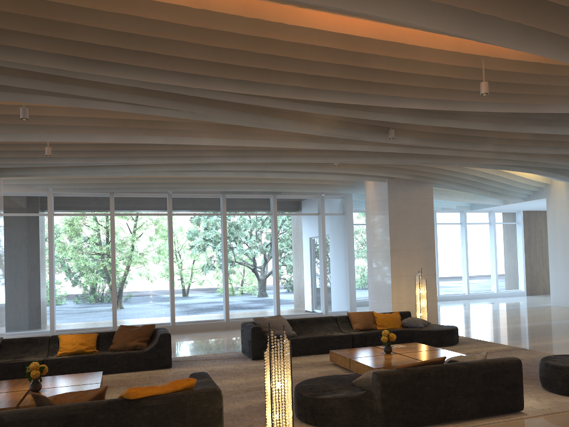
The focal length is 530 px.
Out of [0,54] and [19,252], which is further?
[19,252]

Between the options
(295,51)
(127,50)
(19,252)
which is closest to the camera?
(127,50)

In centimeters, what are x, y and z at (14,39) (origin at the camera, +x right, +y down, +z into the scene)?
(-230, -148, 468)

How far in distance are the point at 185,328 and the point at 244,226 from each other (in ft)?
10.1

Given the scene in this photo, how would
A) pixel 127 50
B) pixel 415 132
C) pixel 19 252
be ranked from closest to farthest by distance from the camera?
pixel 127 50 → pixel 415 132 → pixel 19 252

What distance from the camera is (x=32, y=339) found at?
336 inches

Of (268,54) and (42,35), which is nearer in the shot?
(42,35)

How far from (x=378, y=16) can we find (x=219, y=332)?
394 inches

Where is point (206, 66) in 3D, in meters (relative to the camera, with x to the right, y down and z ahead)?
(-0.78, -1.49, 5.46)

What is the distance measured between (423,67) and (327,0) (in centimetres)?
250

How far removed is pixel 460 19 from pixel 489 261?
18.2 m

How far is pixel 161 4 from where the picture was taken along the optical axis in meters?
4.81

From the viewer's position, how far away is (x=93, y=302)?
12.8 m

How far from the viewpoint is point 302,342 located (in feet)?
29.8

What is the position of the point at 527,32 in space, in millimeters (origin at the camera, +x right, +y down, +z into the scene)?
(2214, -1648, 4834)

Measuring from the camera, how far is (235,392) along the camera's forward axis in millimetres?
6630

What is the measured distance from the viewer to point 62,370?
312 inches

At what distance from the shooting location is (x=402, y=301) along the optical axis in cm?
1233

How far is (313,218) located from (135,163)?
634cm

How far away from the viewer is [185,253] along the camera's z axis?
13.6 m

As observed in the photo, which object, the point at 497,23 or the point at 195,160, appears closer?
the point at 497,23

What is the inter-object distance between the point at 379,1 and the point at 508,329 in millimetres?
9585

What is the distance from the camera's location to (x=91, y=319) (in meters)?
12.8
